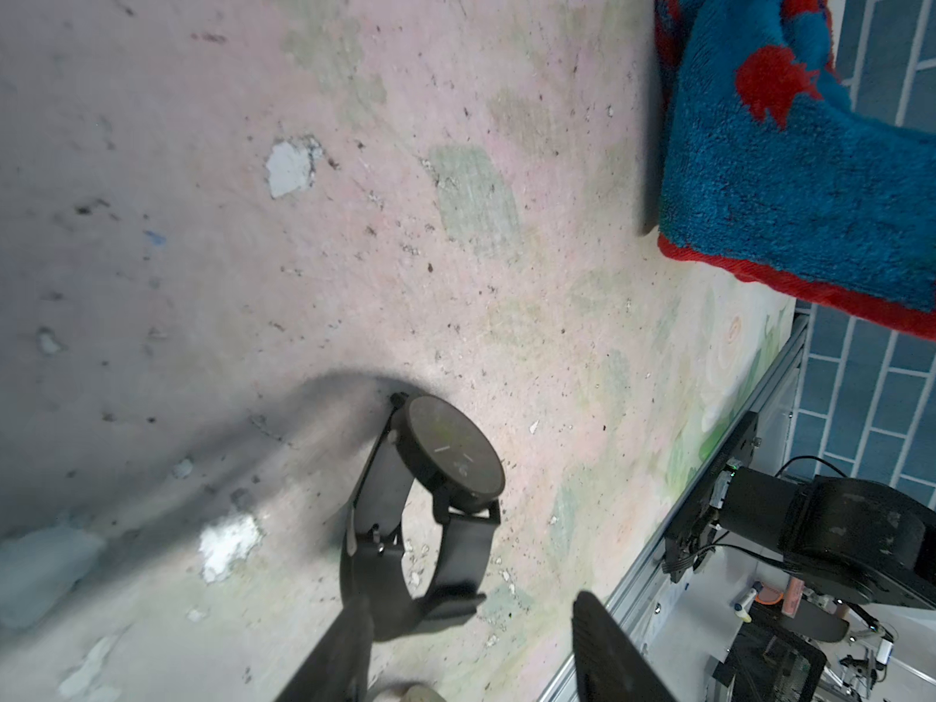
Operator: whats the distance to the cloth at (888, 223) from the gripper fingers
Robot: Estimated at 18.8 cm.
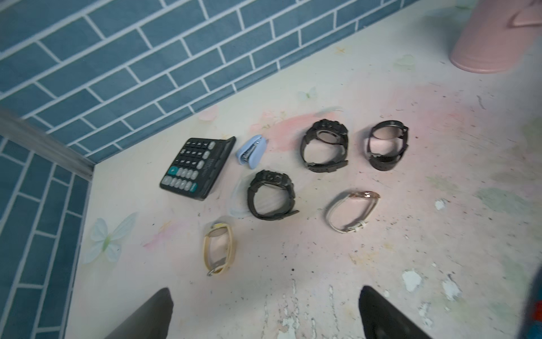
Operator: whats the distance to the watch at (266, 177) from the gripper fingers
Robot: Estimated at 19.3 cm.
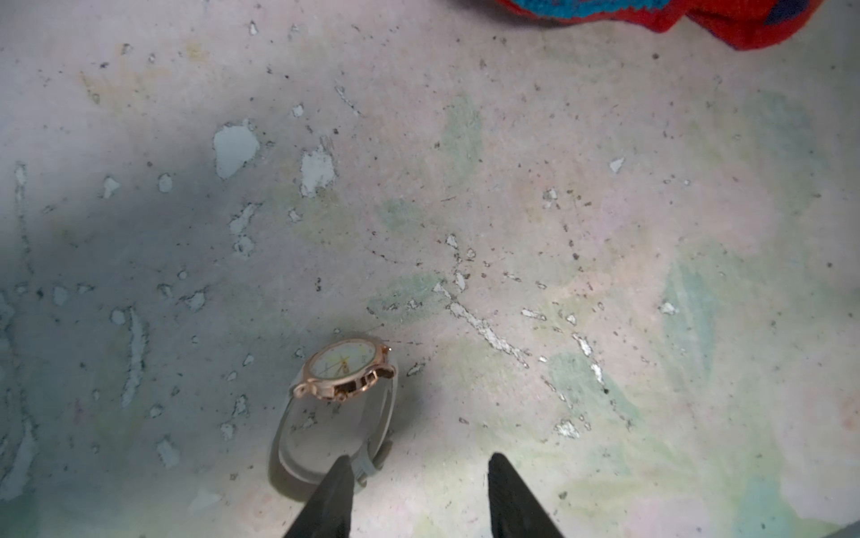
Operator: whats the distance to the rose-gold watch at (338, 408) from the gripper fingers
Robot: Estimated at 4.7 cm.
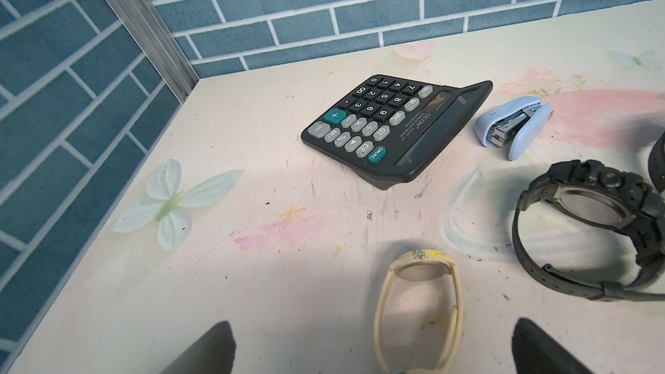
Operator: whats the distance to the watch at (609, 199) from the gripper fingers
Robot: Estimated at 14.6 cm.
